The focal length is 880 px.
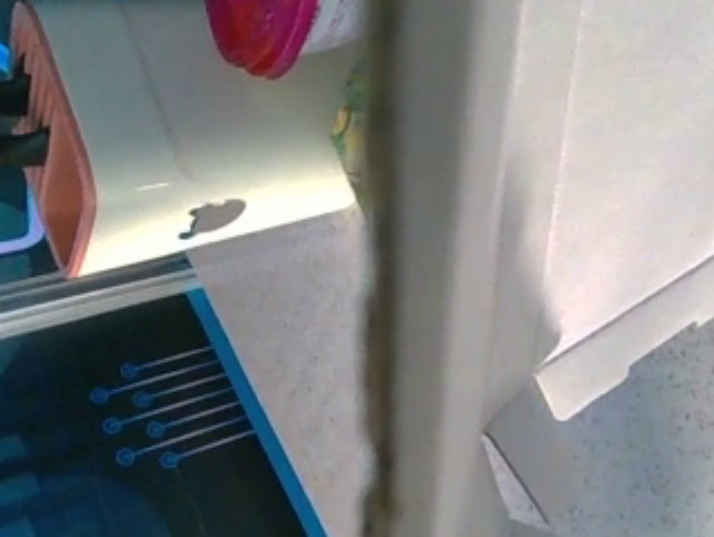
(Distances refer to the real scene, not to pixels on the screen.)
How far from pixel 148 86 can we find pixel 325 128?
0.354ft

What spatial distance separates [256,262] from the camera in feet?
2.63

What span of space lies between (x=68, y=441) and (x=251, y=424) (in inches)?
7.34

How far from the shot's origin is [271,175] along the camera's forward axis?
0.53 meters

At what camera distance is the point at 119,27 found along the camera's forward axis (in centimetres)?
49.7

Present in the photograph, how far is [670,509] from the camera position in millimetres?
430

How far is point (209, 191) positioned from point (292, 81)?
82mm

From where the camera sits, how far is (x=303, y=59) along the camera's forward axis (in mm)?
530

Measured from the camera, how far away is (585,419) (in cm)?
47.2

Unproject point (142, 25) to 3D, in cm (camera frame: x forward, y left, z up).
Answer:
(50.4, 12.0, 13.5)

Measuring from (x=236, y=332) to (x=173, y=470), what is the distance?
0.503 ft

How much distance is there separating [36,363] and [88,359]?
51 millimetres

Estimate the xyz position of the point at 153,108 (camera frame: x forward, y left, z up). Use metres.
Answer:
(0.483, 0.110, 0.086)

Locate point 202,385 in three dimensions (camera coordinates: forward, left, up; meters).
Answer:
(0.941, 0.166, -0.127)

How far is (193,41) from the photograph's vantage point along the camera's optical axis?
1.677 ft

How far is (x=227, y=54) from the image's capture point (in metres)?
0.48

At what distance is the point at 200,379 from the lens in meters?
0.94

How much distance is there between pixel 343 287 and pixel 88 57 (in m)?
0.27
